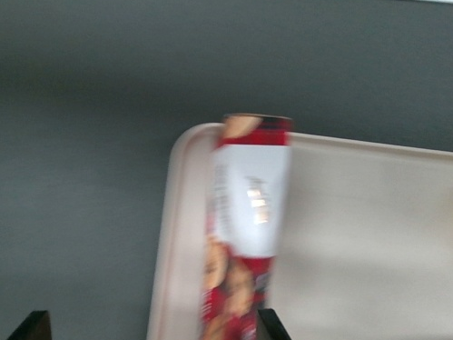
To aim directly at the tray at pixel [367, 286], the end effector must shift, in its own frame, down.
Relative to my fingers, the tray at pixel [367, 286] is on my right.
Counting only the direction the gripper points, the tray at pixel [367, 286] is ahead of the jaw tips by 13 centimeters.
